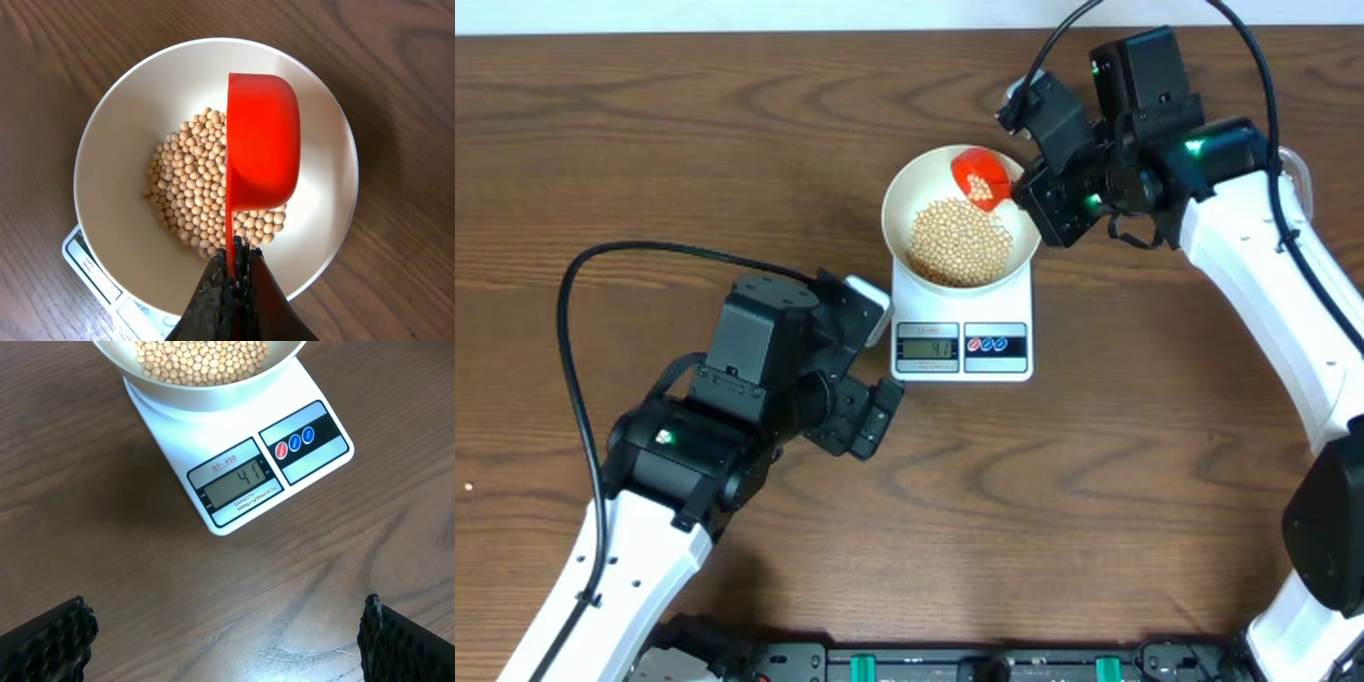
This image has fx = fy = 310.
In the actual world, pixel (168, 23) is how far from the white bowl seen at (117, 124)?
About 162 mm, straight-line.
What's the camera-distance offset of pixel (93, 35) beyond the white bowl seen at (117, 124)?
by 117 mm
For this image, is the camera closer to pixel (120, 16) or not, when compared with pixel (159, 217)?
no
